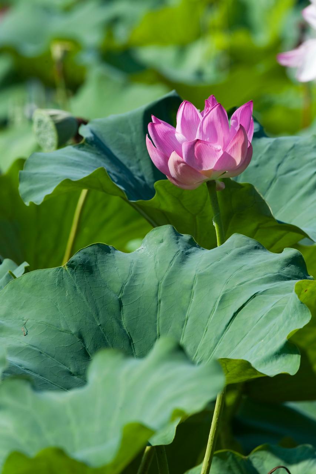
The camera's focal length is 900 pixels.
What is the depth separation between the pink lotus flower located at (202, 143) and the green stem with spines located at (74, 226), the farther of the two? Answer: That's about 40 centimetres.
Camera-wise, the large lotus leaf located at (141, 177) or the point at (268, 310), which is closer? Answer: The point at (268, 310).
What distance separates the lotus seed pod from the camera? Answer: Looks like 165 centimetres.
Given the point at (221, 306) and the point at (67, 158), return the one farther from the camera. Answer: I think the point at (67, 158).
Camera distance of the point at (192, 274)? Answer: The camera is 129 centimetres from the point at (192, 274).
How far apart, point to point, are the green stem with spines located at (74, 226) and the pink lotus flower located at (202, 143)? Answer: Roughly 47 centimetres.
